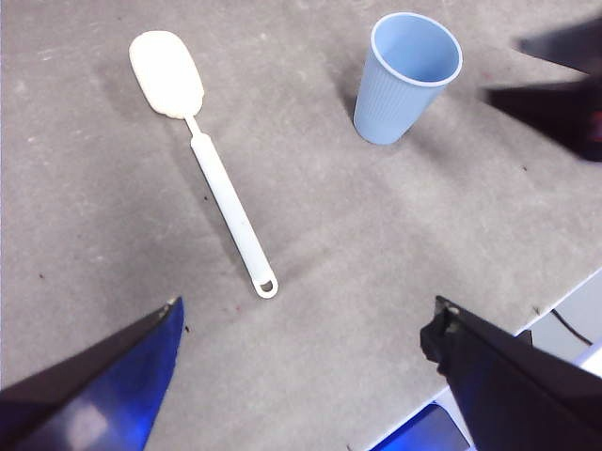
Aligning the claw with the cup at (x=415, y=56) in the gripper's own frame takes 103 millimetres to the right and 80 millimetres up.
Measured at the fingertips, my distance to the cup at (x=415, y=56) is 353 millimetres.
